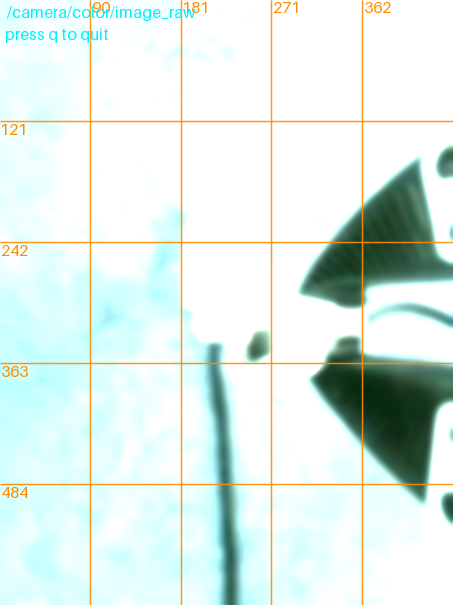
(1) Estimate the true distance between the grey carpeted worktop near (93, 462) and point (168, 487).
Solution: ~0.032 metres
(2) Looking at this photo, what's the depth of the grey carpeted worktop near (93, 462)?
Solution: ~0.168 metres
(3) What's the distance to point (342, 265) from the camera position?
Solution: ~0.107 metres
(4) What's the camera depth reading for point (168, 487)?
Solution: ~0.175 metres
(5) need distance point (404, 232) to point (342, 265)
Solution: ~0.023 metres
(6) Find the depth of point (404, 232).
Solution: ~0.087 metres
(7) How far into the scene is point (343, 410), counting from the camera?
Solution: ~0.102 metres
